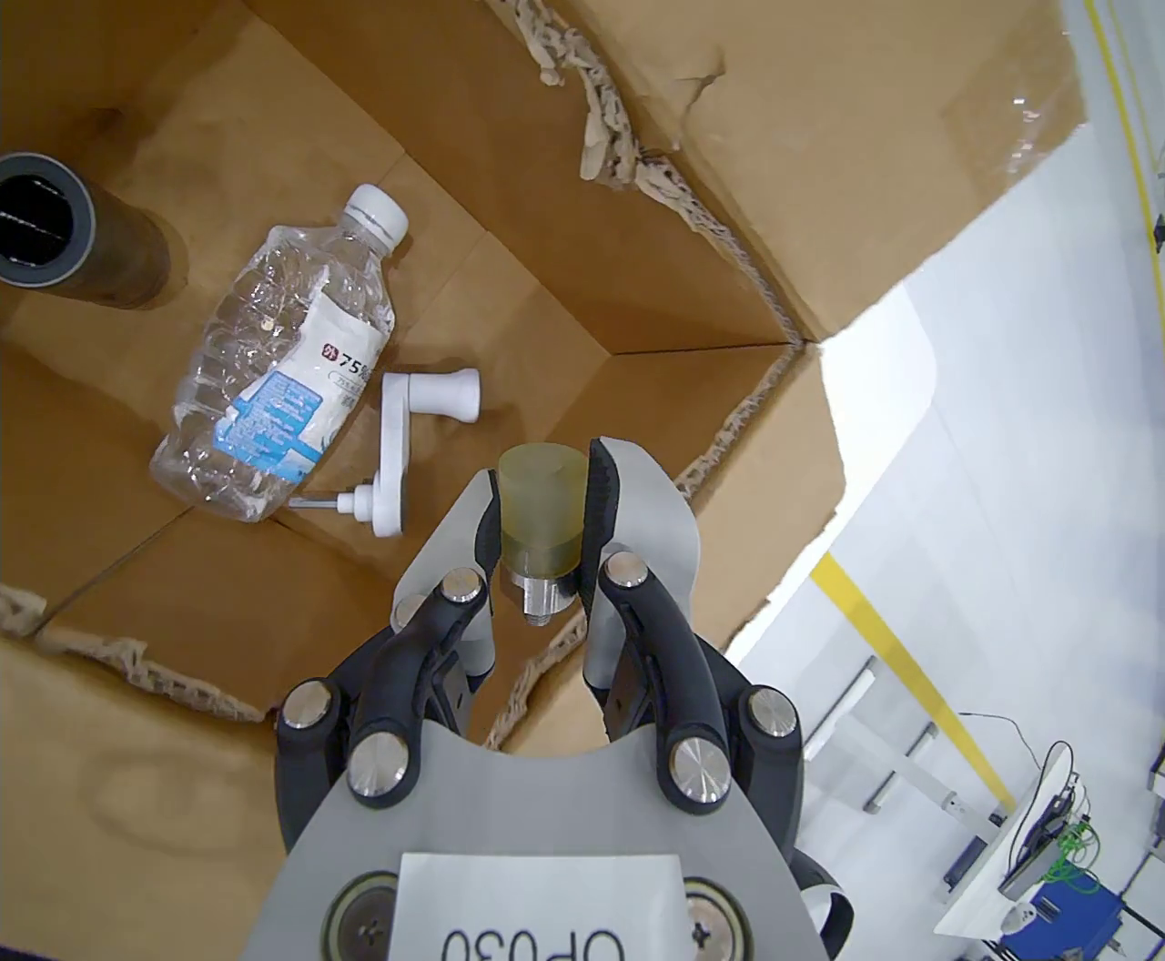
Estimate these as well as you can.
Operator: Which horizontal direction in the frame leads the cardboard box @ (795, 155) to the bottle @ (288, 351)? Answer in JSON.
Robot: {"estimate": "left"}
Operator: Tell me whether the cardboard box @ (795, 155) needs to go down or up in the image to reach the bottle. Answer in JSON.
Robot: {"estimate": "down"}
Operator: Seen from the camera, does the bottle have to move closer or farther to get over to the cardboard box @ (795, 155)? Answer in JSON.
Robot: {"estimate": "closer"}
